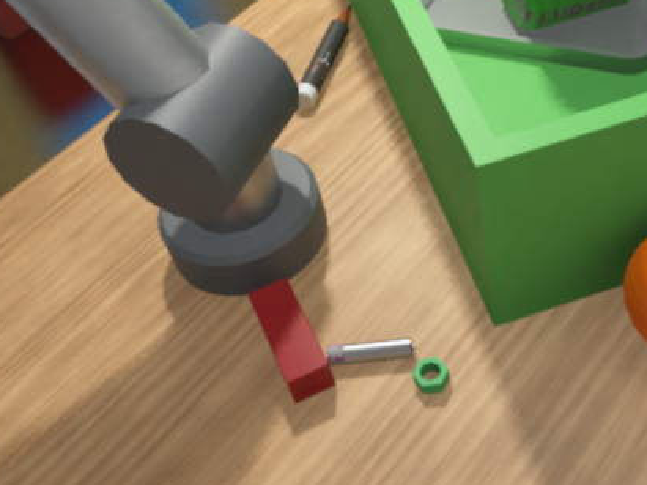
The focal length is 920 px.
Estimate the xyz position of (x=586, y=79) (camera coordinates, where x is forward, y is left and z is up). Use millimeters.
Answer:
(589, -173, 108)

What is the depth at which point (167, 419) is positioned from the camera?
48.7 cm

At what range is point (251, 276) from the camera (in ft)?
1.687

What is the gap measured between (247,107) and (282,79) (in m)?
0.031

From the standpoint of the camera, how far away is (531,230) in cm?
43.1

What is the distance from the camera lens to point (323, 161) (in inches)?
23.29

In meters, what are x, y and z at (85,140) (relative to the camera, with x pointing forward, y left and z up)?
(0.652, 0.161, 0.070)

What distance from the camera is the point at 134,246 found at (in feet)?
1.887

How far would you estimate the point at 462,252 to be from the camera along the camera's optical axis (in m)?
0.515

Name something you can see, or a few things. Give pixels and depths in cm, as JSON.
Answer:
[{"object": "battery", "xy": [370, 351], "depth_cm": 47.6}, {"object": "block", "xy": [292, 340], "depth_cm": 47.8}, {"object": "marker", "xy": [323, 60], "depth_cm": 63.8}]

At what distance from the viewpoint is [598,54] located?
58.2cm

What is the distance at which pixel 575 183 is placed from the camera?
41.4 centimetres
